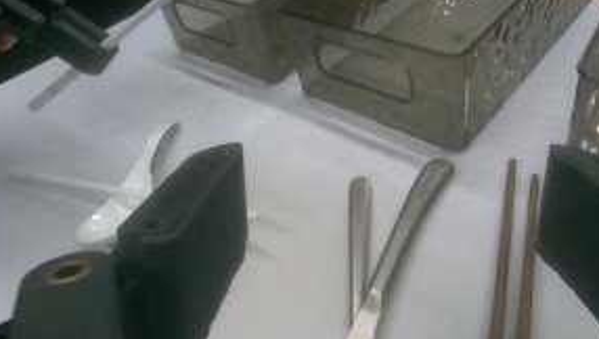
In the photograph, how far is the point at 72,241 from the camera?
1.053 ft

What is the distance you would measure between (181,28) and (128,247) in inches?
16.40

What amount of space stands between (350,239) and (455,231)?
5.9 centimetres

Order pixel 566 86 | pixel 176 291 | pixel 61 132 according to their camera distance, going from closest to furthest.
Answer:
pixel 176 291, pixel 566 86, pixel 61 132

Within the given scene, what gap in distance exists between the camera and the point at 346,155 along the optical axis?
0.315 m

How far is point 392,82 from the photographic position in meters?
0.304

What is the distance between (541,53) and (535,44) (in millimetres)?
23

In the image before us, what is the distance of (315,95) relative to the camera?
366 millimetres

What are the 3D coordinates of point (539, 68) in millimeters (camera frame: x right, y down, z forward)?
(187, -79, 332)

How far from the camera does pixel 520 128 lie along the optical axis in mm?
293

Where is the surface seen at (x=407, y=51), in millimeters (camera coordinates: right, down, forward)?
(63, -69, 258)

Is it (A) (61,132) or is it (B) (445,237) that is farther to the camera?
(A) (61,132)

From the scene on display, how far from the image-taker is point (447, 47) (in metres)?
0.377

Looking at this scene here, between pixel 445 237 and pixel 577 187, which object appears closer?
pixel 577 187

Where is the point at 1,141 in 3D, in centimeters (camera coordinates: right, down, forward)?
(-26.1, -2.6, 43.1)

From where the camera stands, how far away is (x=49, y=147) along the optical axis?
0.407 meters

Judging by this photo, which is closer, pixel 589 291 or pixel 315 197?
pixel 589 291

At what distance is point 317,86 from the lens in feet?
1.170

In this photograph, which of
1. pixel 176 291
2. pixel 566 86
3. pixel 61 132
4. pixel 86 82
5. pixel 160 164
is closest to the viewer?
pixel 176 291

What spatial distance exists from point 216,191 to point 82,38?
275 millimetres

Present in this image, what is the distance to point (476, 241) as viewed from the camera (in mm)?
243

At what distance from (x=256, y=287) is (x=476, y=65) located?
178 millimetres

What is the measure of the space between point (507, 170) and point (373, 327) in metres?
0.129
